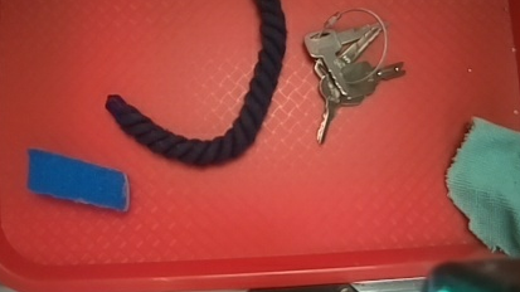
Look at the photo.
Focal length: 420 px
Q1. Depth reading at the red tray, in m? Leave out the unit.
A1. 0.30

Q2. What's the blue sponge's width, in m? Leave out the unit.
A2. 0.03

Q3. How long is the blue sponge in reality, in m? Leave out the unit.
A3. 0.07

